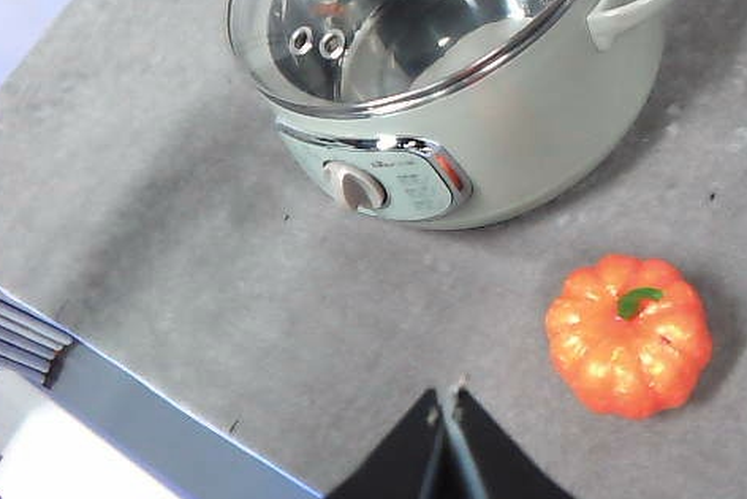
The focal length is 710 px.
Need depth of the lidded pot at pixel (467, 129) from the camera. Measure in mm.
360 mm
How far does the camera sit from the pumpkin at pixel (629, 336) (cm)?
34.0 cm
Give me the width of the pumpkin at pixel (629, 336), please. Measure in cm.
7.6 cm
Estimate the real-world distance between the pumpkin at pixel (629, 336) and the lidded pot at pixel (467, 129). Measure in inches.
5.1 in
